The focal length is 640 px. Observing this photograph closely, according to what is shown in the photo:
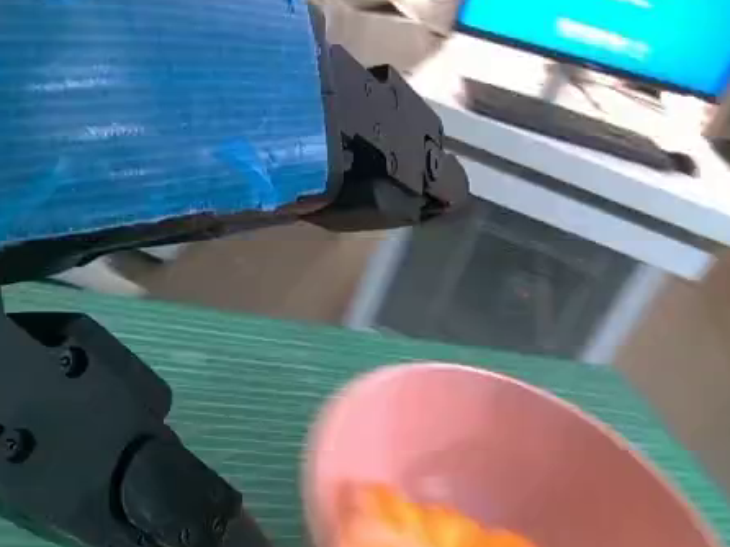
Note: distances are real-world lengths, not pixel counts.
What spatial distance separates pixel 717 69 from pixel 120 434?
4.366 ft

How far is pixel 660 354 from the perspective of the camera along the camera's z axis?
230.0 cm

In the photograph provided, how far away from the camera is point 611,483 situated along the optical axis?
340mm

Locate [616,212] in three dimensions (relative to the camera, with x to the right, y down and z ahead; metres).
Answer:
(0.449, -0.109, 1.176)

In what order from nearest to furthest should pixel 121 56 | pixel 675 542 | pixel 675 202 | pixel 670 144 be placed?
pixel 121 56 → pixel 675 542 → pixel 675 202 → pixel 670 144

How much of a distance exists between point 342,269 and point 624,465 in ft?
5.810

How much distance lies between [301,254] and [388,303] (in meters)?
0.543

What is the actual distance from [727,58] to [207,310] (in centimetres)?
109.1

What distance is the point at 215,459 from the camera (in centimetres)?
36.6

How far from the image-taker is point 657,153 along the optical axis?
123.8 cm

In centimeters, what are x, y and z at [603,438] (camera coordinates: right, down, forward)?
(12.7, 8.8, 34.5)

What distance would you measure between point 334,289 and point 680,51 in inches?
44.11

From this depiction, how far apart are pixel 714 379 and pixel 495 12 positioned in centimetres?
172.5

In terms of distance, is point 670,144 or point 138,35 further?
point 670,144

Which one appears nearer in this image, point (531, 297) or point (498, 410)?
point (498, 410)

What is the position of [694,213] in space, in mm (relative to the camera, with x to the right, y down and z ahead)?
(542, -98, 1084)

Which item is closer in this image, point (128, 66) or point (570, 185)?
point (128, 66)

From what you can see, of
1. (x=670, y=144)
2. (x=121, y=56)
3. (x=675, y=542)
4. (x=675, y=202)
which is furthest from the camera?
(x=670, y=144)

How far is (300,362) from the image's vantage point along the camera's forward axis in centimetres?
47.5

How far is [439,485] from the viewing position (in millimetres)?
372

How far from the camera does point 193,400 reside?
0.402 m

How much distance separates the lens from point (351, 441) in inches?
12.35

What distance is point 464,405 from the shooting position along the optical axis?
362 millimetres
